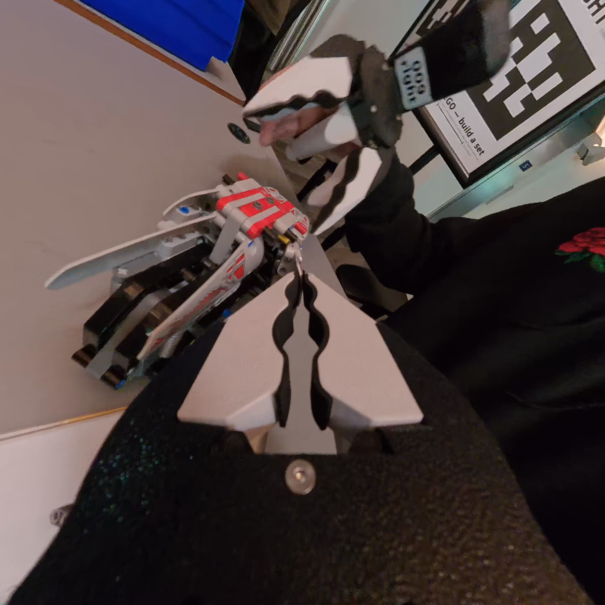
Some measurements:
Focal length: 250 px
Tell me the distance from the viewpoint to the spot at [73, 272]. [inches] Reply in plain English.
The distance between the lens and the spot at [73, 272] is 3.6 in.
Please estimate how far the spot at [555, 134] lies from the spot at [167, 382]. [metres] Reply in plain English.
A string stretched from the spot at [555, 134] to the spot at [167, 382] would measure 4.650 m.
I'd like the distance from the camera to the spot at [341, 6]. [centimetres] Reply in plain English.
Looking through the camera, the spot at [341, 6] is about 256.8 cm away.
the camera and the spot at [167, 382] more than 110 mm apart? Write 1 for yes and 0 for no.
0
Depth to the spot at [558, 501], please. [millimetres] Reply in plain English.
From the viewpoint of this photo, the spot at [558, 501] is 212 mm away.
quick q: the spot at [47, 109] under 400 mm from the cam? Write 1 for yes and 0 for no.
1
